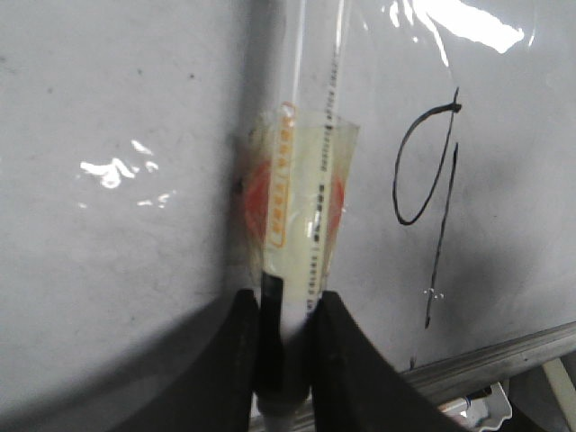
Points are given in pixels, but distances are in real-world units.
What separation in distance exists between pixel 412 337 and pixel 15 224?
0.474 ft

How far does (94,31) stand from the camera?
0.093 m

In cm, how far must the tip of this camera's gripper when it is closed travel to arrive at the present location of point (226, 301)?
1.8

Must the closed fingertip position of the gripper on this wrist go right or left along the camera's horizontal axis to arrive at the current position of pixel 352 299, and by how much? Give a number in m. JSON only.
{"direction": "right", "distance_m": 0.022}

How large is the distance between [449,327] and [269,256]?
0.123m

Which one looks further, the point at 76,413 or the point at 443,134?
the point at 443,134

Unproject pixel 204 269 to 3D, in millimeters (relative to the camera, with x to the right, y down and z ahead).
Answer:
(-22, 19, 117)

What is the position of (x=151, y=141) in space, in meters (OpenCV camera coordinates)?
(-0.032, -0.013, 0.103)

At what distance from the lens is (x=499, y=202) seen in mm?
201

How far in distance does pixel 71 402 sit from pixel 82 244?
3.7cm

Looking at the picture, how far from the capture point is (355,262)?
5.86 inches

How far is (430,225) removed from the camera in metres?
0.171

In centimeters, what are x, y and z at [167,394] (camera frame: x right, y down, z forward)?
(-1.8, 3.0, 6.9)

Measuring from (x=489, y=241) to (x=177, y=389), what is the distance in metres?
0.171

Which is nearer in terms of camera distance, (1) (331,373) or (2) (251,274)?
(1) (331,373)

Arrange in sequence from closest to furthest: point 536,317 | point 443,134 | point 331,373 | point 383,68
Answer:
1. point 331,373
2. point 383,68
3. point 443,134
4. point 536,317

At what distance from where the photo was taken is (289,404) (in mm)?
104

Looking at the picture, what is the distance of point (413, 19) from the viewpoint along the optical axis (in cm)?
14.8

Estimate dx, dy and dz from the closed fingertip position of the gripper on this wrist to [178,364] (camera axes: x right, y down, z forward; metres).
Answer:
(-0.028, 0.011, 0.001)

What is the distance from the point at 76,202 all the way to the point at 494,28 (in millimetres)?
165

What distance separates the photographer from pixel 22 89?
0.087 metres

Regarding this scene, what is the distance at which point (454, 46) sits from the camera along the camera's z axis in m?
0.163

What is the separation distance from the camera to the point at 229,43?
0.110 meters

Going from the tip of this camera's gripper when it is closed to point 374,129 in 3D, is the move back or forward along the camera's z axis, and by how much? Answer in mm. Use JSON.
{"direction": "forward", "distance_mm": 27}

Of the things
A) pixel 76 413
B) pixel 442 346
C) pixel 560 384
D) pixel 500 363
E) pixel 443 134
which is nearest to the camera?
pixel 76 413

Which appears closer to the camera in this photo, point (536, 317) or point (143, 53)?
point (143, 53)
